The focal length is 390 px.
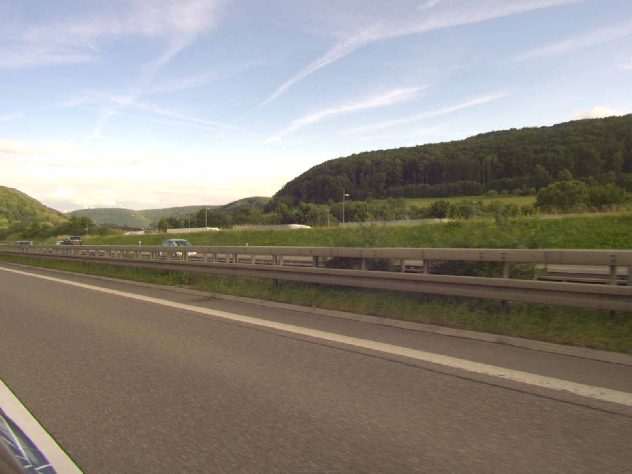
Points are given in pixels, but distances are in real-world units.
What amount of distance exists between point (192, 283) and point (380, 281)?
290 inches

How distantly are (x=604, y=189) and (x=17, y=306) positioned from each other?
244 feet

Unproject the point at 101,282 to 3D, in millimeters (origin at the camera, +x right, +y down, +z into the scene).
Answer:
(-7887, 1624, 14672)

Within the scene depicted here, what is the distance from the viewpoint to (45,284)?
14098mm

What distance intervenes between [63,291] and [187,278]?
3.68 metres

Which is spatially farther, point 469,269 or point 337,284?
point 337,284

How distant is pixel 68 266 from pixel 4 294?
8143mm

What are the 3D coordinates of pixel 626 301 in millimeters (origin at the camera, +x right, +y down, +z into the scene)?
(3741, 757, 4673)

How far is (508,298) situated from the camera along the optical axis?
5.57 metres

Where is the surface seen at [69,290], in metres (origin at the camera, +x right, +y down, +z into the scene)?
(-7.67, 1.62, 12.46)

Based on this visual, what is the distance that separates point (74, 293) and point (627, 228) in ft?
87.5

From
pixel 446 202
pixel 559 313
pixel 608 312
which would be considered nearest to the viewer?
pixel 608 312

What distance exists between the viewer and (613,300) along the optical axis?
4.79m

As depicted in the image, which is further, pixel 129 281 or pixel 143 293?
pixel 129 281

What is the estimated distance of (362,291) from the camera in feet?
26.8

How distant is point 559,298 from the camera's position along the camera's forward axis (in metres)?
5.13

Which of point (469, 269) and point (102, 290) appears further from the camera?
point (102, 290)

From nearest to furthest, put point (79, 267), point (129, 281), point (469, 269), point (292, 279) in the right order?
point (469, 269) → point (292, 279) → point (129, 281) → point (79, 267)

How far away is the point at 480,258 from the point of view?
606 cm

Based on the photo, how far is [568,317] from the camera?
216 inches

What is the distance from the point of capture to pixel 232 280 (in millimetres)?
10688

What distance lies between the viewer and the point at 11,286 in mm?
13560

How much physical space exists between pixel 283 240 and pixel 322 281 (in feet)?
108
